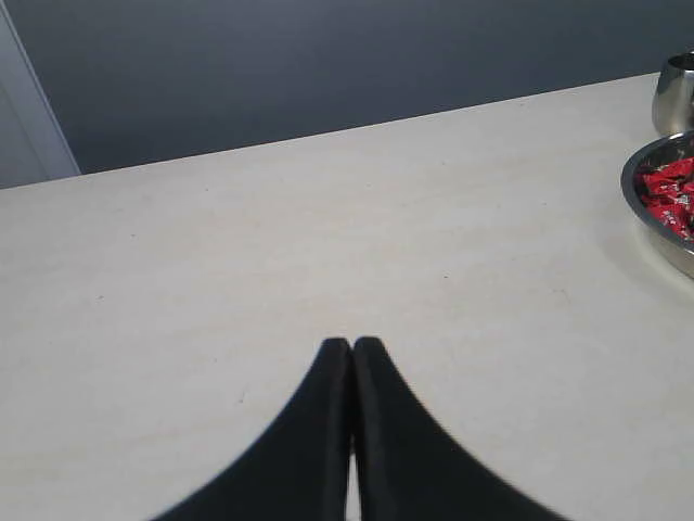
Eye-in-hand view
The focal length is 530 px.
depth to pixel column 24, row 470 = 323 millimeters
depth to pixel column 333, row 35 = 842 millimeters
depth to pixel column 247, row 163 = 657 millimeters
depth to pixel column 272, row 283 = 452 millimeters
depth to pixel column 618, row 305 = 383 millimeters
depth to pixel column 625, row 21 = 907 millimeters
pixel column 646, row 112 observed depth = 640 millimeters
